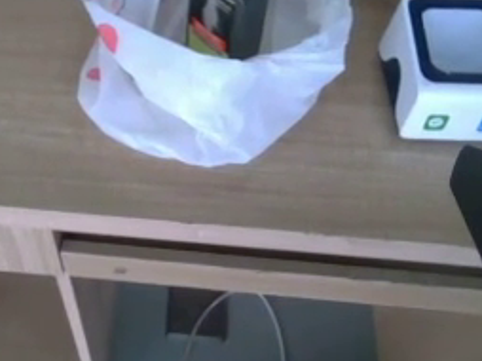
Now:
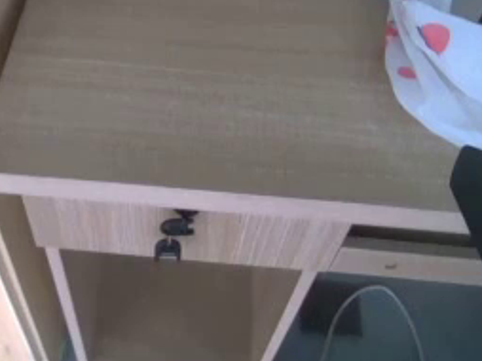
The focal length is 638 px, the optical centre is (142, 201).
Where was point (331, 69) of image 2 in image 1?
[44, 71]
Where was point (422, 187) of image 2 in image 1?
[97, 190]
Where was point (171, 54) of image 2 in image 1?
out of view
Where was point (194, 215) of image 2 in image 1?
out of view
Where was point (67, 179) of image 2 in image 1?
out of view
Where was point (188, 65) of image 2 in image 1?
out of view
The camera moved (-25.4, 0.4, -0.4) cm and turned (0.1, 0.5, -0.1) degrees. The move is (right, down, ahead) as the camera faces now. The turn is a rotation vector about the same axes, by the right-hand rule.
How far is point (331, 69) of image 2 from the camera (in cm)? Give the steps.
In image 1: (44, 71)
Lens distortion: small
With the camera's turn undone = (44, 71) rotated by (-0.1, -0.5, 0.1) degrees = (39, 72)
Parallax in x = 39 - 331 = -292 px
Pixels from centre = 39 - 142 = -103 px
Depth = (focal length × move right - pixels from centre × move ahead) / parallax = (638 × (-25.4) - (-103) × (-0.4)) / (-292) = (-16205.2 - 41.2) / (-292) = -16246.4 / (-292) = 55.6 cm
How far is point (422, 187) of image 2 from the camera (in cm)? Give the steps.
In image 1: (97, 190)
Lens distortion: small
With the camera's turn undone = (97, 190) rotated by (-0.1, -0.5, 0.1) degrees = (91, 191)
Parallax in x = 91 - 422 = -331 px
Pixels from centre = 91 - 142 = -51 px
Depth = (focal length × move right - pixels from centre × move ahead) / parallax = (638 × (-25.4) - (-51) × (-0.4)) / (-331) = (-16205.2 - 20.4) / (-331) = -16225.6 / (-331) = 49.0 cm
